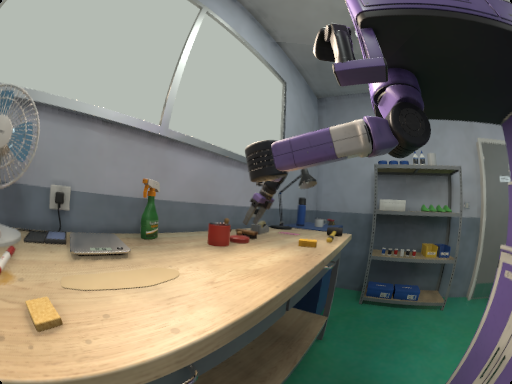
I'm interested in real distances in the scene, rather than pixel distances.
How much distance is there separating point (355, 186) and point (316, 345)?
1.924 meters

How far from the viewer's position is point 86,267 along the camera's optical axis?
0.265 metres

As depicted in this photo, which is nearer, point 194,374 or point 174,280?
point 194,374

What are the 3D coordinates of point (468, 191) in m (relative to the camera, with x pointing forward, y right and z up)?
(1.324, 2.657, 0.006)

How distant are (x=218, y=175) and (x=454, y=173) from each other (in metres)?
2.552

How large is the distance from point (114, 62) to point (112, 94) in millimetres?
156

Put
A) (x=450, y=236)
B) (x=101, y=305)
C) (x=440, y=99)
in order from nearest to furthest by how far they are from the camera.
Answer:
(x=101, y=305), (x=440, y=99), (x=450, y=236)

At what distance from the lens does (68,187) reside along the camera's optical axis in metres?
0.442

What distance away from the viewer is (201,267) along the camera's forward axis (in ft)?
1.420

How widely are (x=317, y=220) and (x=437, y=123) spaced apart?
2.182 metres

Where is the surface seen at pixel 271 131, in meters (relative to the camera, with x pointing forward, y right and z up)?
(1.538, 0.129, 0.503)

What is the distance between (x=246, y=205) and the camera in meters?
1.298

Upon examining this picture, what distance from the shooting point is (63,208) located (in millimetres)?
425

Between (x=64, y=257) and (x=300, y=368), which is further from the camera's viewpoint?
(x=300, y=368)

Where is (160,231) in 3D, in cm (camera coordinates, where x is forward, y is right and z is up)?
(78.2, -43.2, -17.9)

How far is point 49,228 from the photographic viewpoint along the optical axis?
377 millimetres

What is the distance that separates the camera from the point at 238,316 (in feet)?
0.778

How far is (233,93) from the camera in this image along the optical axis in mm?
1141

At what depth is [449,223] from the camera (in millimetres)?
1469

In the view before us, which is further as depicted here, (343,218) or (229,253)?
(343,218)

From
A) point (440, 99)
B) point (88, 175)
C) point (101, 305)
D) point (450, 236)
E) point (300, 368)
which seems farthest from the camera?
point (450, 236)

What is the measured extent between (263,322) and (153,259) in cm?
31.9

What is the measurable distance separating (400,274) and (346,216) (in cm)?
109.9
